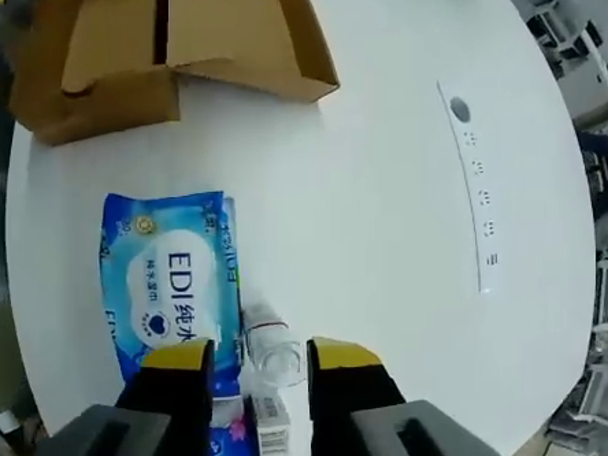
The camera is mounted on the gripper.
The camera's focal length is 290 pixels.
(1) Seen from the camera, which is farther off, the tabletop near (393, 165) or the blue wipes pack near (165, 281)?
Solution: tabletop
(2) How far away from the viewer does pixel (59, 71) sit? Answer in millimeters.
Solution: 207
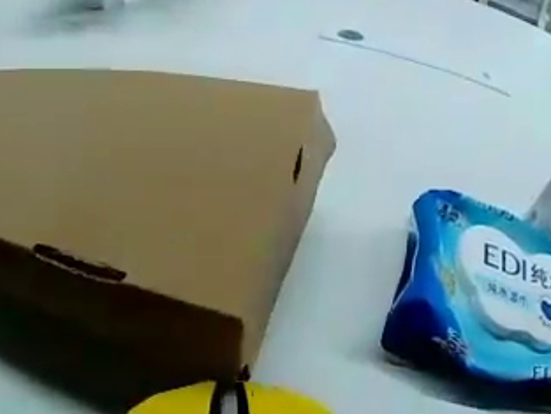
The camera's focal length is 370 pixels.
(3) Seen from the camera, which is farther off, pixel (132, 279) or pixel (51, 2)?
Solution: pixel (51, 2)
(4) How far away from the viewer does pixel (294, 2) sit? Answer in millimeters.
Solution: 606
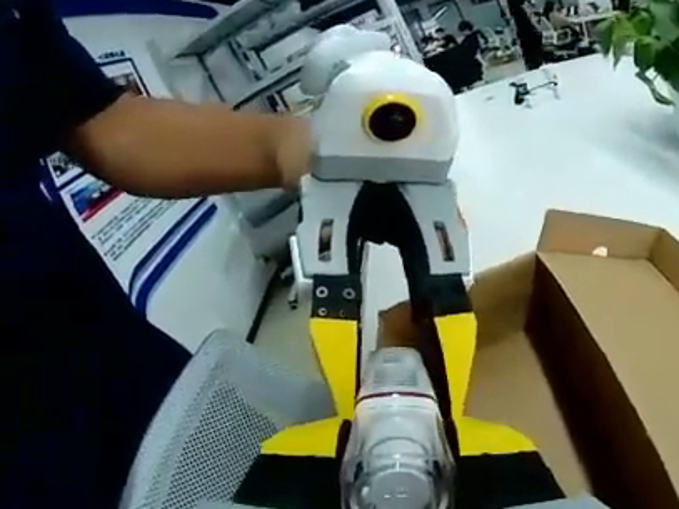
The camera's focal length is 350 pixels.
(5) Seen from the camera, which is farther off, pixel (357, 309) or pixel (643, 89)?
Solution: pixel (643, 89)
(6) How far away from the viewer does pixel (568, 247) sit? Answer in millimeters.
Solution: 265
